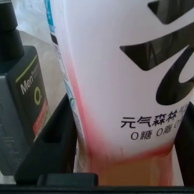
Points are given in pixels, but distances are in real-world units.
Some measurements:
Pixel <5, 35> lies at a distance from pixel <2, 124> of about 5.9 cm.
From the lens, pixel <0, 9> is about 10.6 cm away.
Looking through the camera, pixel <5, 35> is about 11.4 cm away.
In camera coordinates, pixel <9, 68> has a depth of 11.3 cm.
The z-distance from the camera to pixel <8, 32> is 11.6 cm.
In terms of distance to the camera, between pixel <2, 124> and pixel <54, 90> the larger belongs to pixel <54, 90>.
